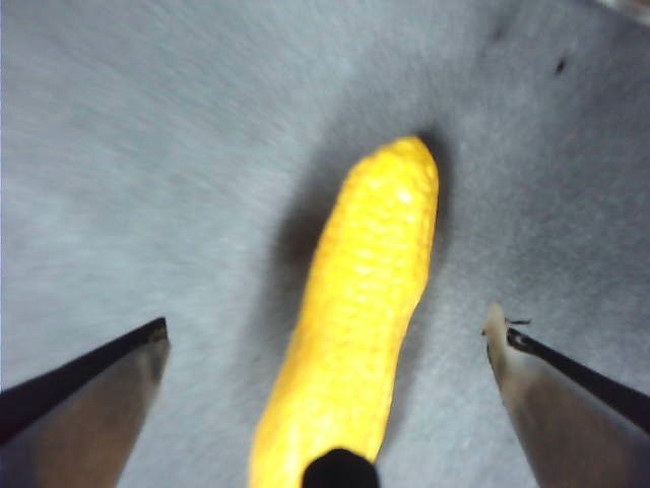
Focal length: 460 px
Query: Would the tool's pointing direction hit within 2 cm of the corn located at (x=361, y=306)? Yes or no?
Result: Yes.
